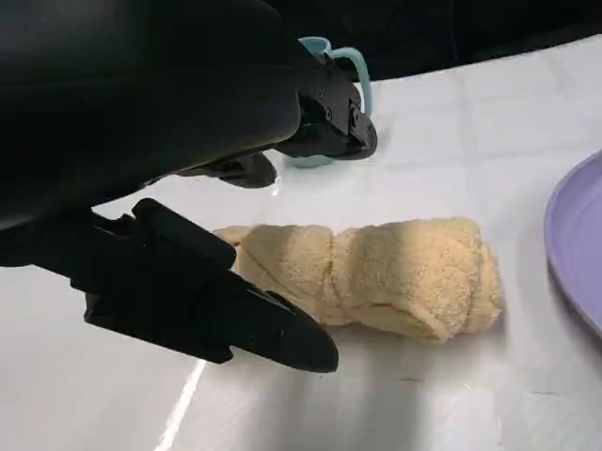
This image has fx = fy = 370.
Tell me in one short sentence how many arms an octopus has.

An octopus has eight arms.

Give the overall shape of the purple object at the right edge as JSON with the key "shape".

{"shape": "round"}

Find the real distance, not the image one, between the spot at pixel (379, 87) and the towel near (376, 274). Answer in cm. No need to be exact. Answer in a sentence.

The distance separating the spot at pixel (379, 87) and the towel near (376, 274) is roughly 33 cm.

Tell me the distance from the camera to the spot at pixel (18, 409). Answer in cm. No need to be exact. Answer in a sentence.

Measured from the camera, the spot at pixel (18, 409) is 26 cm away.

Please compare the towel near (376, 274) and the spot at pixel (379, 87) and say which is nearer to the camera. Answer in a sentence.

Comparing how far the towel near (376, 274) and the spot at pixel (379, 87) are from the camera, the nearer is the towel near (376, 274).

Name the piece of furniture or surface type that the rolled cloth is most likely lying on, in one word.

Table

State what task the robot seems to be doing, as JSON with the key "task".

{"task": "grasping or handling a rolled beige towel"}

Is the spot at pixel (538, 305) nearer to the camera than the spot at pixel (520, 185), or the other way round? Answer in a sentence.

When the spot at pixel (520, 185) and the spot at pixel (538, 305) are compared by distance to the camera, the closer is the spot at pixel (538, 305).

